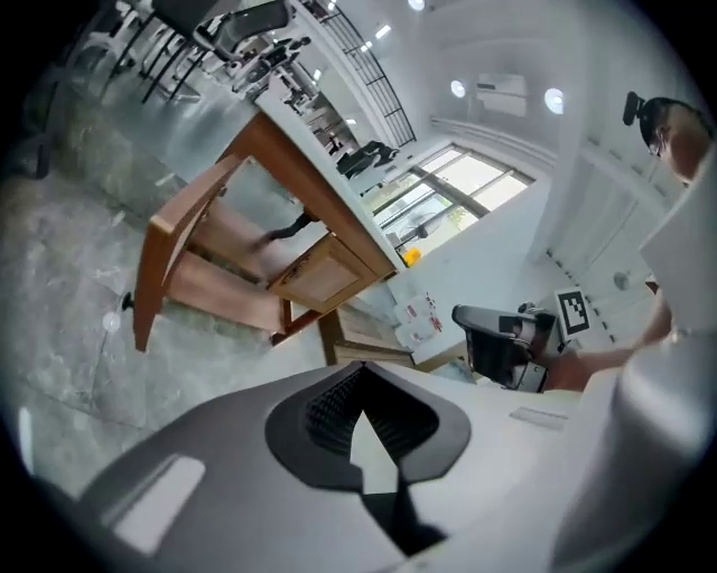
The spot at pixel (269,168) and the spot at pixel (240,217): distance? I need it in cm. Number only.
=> 31
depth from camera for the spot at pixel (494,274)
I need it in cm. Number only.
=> 234
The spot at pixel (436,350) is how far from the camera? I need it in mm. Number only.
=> 2435
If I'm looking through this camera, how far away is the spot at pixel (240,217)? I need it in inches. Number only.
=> 18
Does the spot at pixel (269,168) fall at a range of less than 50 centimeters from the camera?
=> yes
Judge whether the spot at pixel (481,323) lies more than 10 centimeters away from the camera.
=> yes
